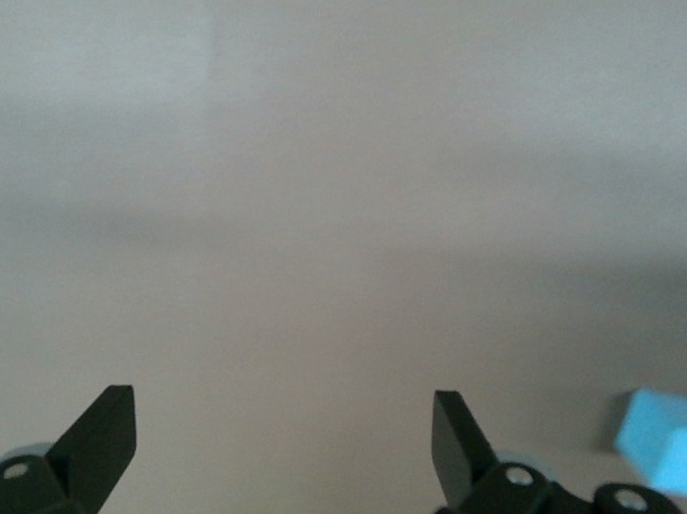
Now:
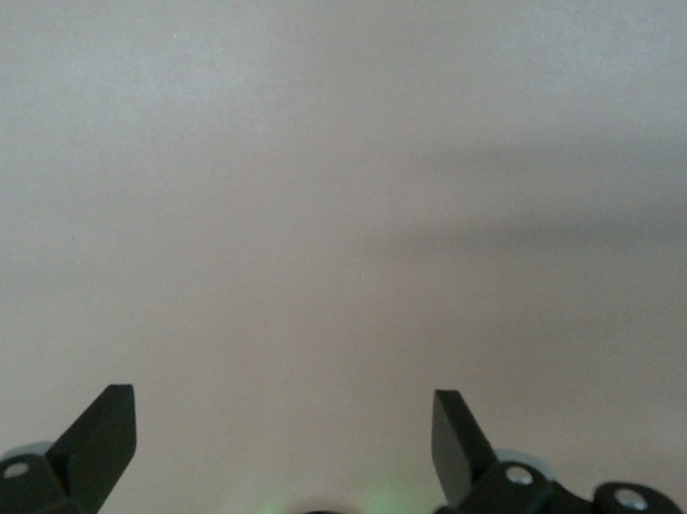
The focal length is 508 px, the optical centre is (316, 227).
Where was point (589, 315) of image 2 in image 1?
[428, 469]
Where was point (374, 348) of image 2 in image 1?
[171, 456]
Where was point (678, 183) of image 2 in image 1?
[553, 337]
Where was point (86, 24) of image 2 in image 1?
out of view
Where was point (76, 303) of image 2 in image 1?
out of view
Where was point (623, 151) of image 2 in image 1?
[489, 288]
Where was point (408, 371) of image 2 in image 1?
[208, 489]
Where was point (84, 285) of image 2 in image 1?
out of view
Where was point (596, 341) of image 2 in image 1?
[432, 500]
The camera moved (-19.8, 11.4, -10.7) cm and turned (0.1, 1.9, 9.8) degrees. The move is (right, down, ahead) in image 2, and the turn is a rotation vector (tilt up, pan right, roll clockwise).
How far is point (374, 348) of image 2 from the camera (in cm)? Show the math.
In image 1: (171, 456)
Lens distortion: small
With the camera's turn undone = (171, 456) rotated by (-0.1, -1.9, -9.8) degrees = (194, 482)
Parallax in x = 194 - 374 = -180 px
Pixels from centre = 194 - 316 = -122 px
Depth = (focal length × move right - pixels from centre × move ahead) / parallax = (508 × (-19.8) - (-122) × (-10.7)) / (-180) = (-10058.4 - 1305.4) / (-180) = -11363.8 / (-180) = 63.1 cm
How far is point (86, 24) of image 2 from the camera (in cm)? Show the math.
In image 1: out of view, so can't triangulate
Depth ≈ 55.2 cm
